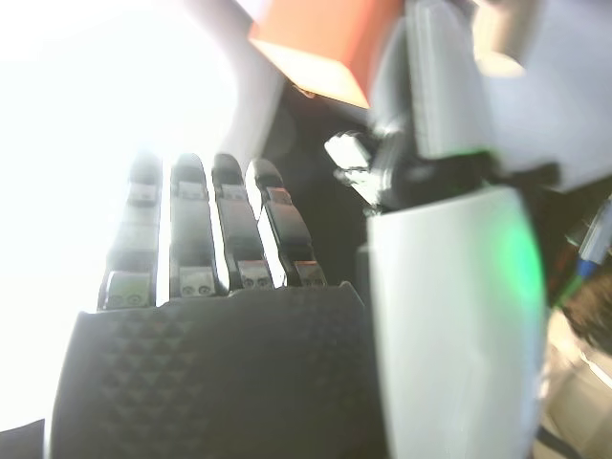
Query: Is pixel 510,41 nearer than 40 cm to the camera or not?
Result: yes
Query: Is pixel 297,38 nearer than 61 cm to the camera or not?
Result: yes
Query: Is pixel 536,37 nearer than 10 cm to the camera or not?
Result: no
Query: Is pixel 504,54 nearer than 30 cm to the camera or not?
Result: yes
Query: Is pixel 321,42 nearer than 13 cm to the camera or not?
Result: no
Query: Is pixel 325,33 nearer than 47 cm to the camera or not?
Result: yes
